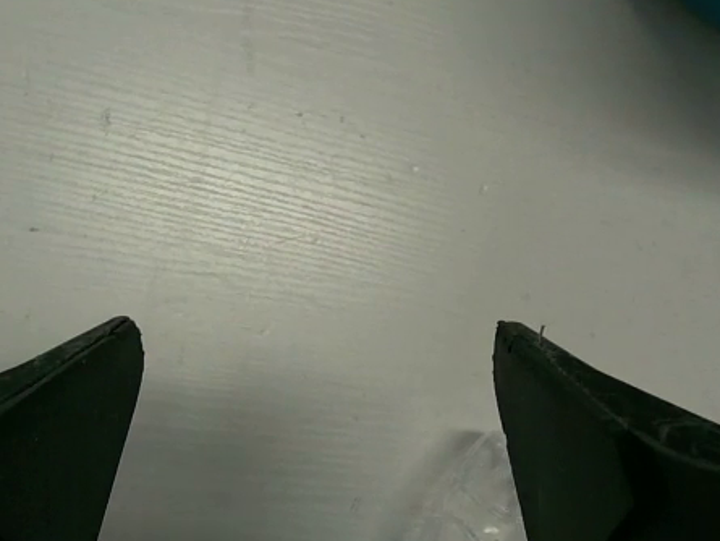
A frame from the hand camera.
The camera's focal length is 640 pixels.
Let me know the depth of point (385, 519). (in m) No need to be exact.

0.27 m

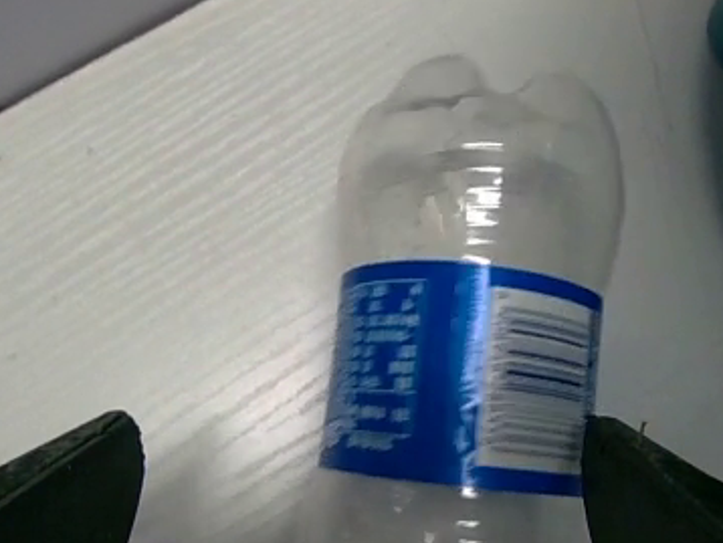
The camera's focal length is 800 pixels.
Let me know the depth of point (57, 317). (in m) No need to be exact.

0.20 m

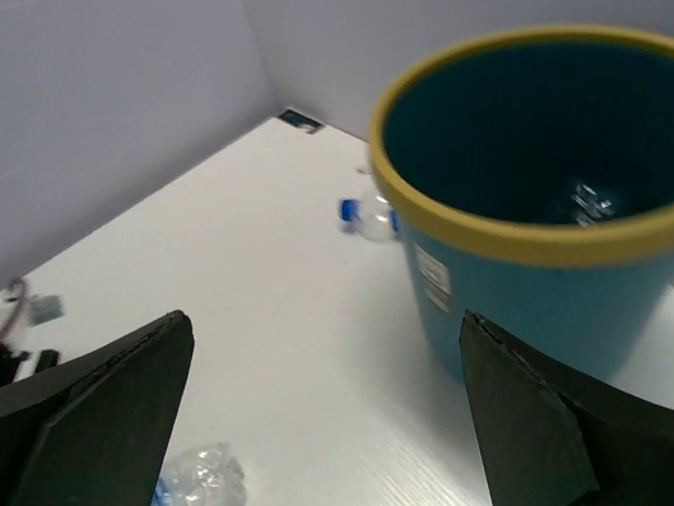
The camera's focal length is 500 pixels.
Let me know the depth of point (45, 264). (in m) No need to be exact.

0.79 m

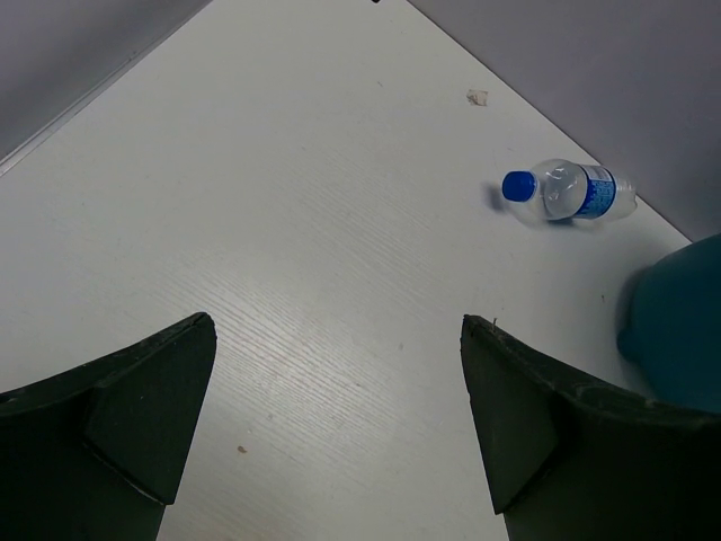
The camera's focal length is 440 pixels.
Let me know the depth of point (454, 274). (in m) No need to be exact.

0.42 m

